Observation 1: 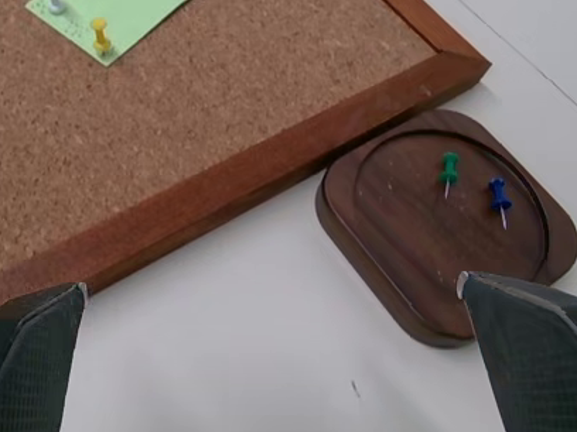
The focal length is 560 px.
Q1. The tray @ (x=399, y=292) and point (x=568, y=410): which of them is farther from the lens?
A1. Probably the tray @ (x=399, y=292).

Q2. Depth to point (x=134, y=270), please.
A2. I'd say 19.6 centimeters.

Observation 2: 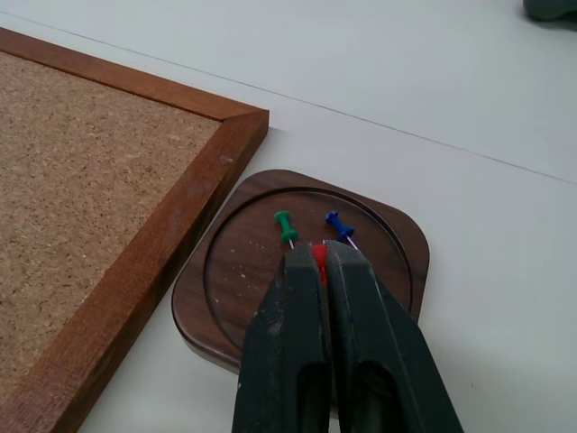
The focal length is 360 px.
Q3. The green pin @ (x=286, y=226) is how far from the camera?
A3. It's 14.8 centimeters away.

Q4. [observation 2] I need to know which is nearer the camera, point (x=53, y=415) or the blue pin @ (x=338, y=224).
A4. Point (x=53, y=415) sits closer.

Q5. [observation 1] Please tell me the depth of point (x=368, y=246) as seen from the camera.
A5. 21.6 centimeters, roughly.

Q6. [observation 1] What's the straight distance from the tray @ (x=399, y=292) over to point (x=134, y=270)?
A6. About 9.7 centimeters, straight-line.

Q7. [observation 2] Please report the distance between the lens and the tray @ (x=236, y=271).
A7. Depth: 13.8 centimeters.

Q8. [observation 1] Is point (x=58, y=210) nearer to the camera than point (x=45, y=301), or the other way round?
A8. Point (x=45, y=301) is in front.

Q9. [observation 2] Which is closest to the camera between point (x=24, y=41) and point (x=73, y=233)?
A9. It looks like point (x=73, y=233) is nearer.

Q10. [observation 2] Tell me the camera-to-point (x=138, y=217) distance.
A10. 14.8 centimeters or so.

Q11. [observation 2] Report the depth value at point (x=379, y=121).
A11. 22.4 centimeters, roughly.

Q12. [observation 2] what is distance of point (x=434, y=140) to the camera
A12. Somewhere near 21.9 centimeters.

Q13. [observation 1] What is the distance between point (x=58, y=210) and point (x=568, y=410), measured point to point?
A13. That's roughly 17.4 centimeters.

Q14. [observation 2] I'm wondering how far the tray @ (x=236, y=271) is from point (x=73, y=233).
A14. Close to 6.8 centimeters.

